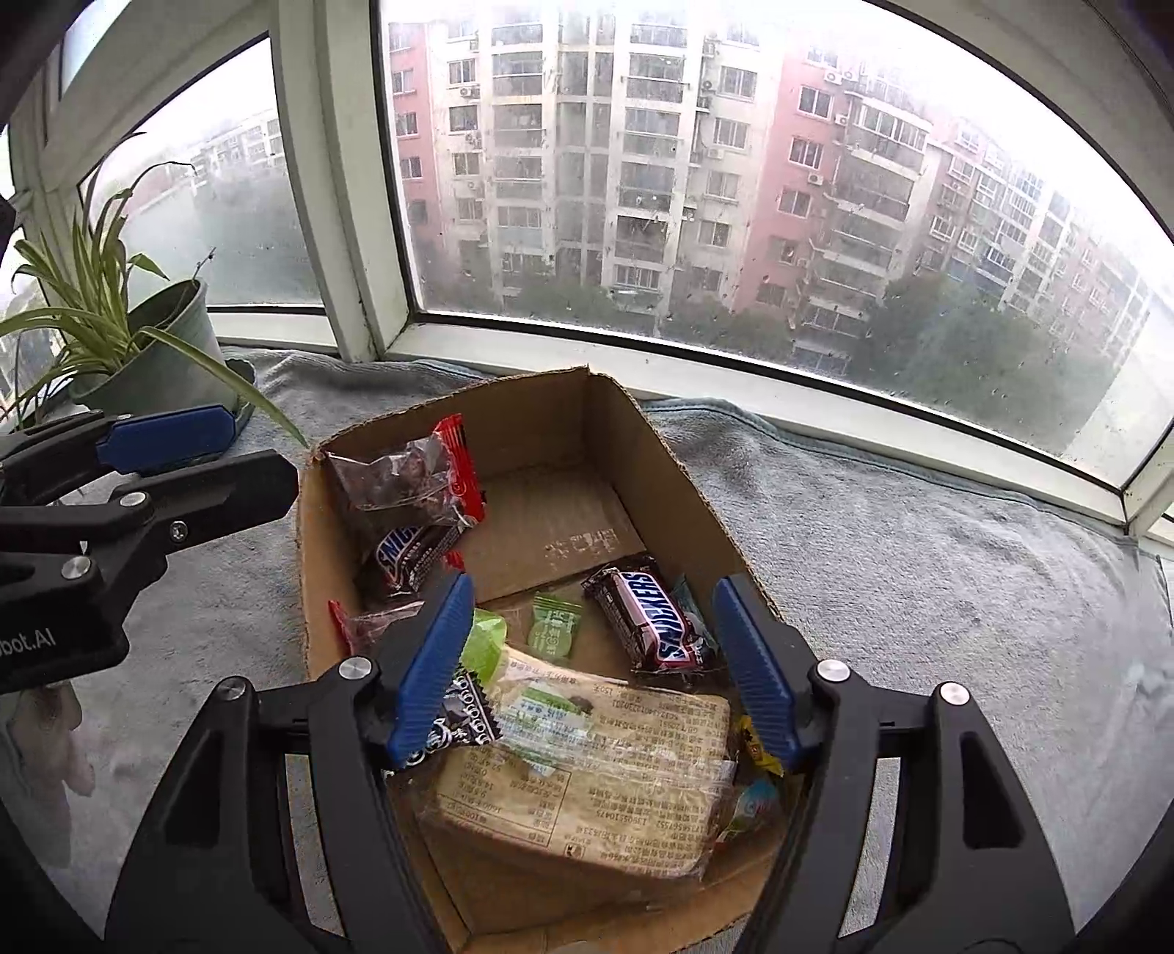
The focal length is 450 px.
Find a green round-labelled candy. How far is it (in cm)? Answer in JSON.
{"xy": [556, 624], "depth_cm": 20.8}
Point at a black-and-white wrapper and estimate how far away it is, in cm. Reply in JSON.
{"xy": [467, 716], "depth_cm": 13.7}
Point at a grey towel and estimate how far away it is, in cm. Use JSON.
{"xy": [918, 558], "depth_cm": 23.8}
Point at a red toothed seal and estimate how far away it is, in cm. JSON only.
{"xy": [460, 470], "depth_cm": 20.7}
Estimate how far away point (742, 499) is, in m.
0.268
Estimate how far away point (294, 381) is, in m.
0.328
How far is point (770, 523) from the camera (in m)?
0.257
